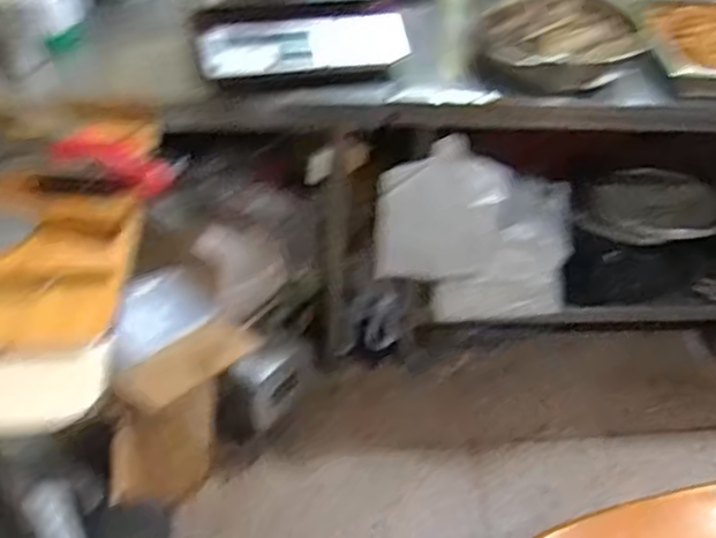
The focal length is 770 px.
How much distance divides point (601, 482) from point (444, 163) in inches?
32.57

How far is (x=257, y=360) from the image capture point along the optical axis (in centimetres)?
168.8

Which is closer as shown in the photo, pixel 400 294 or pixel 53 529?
pixel 53 529

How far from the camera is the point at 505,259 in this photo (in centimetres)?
176.6

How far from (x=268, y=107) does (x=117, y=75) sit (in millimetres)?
382

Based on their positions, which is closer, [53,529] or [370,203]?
[53,529]

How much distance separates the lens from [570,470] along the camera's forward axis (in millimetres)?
1752

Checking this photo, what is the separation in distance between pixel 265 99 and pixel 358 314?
621 mm

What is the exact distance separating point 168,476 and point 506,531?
73.5 cm

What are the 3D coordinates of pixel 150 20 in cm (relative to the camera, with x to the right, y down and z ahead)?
(-40.9, -50.1, 160.6)

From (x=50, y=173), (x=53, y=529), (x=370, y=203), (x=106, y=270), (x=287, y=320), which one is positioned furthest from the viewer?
(x=287, y=320)

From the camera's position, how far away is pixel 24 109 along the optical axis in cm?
111.1

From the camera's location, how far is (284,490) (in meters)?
1.691

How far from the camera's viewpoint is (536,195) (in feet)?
5.527

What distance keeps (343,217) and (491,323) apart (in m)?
0.510

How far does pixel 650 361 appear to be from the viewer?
1.913 m

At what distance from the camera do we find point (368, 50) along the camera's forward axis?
1326mm

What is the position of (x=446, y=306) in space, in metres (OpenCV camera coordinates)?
(0.222, 0.090, 1.853)

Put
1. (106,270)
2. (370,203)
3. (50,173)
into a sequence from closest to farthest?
(106,270) < (50,173) < (370,203)

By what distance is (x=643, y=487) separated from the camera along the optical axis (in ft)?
5.702

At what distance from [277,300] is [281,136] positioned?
0.431 m

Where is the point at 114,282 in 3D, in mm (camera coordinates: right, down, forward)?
(-315, 17, 1058)
